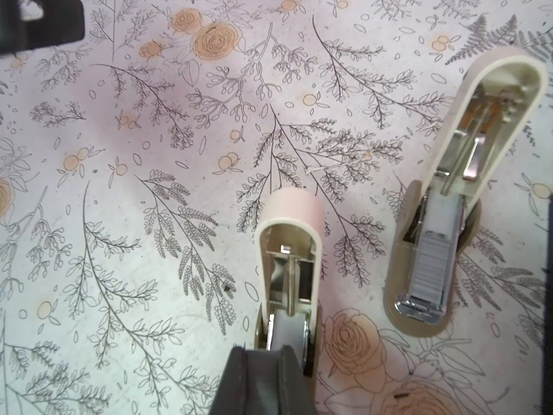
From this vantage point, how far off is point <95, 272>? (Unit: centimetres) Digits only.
16.2
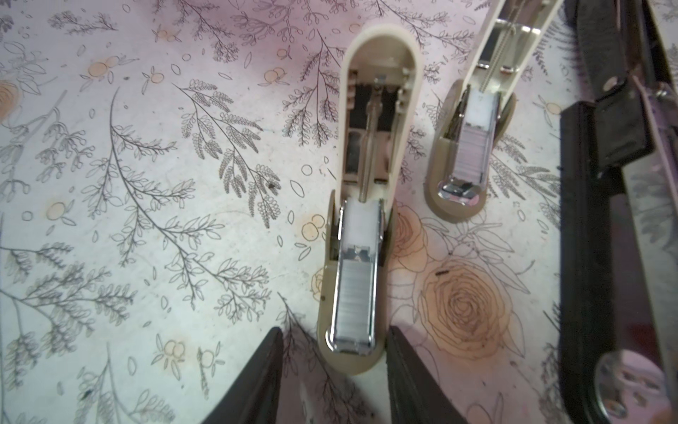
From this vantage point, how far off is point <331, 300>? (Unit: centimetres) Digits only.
9.0
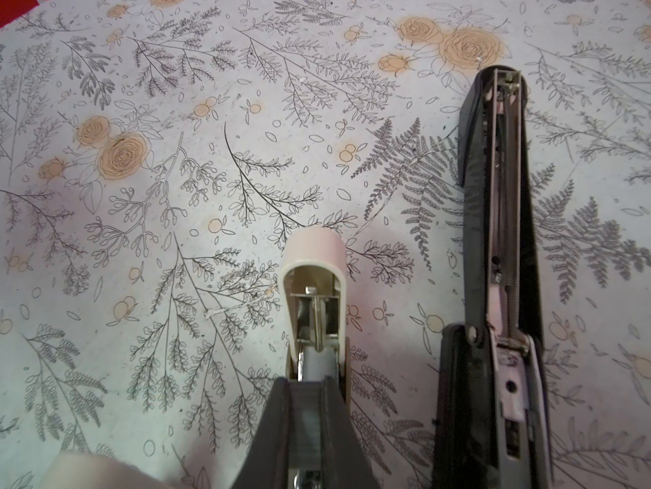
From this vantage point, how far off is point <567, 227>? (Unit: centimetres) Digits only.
15.7
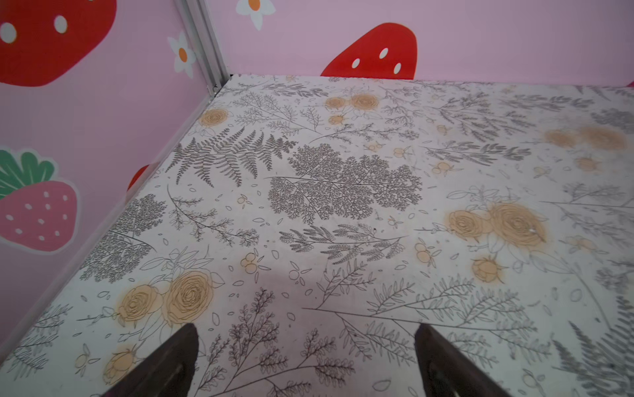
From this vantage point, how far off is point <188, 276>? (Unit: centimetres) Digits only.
18.7
